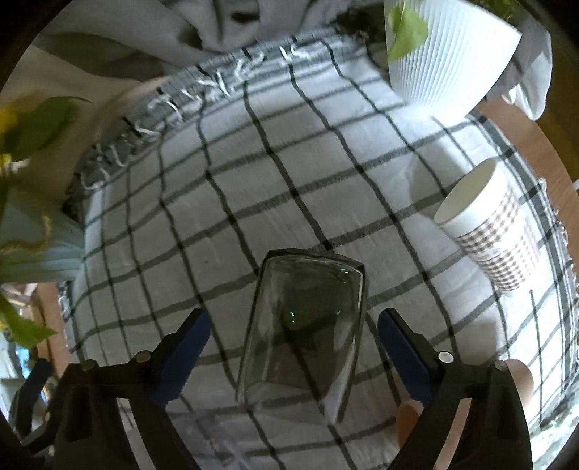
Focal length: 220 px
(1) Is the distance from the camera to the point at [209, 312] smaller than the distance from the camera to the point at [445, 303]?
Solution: no
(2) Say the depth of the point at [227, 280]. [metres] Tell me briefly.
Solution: 0.173 metres from the camera.
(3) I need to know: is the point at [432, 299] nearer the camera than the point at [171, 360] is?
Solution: no
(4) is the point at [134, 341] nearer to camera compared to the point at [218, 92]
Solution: yes
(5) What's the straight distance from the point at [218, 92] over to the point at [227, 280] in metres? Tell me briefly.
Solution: 0.231 metres or so.
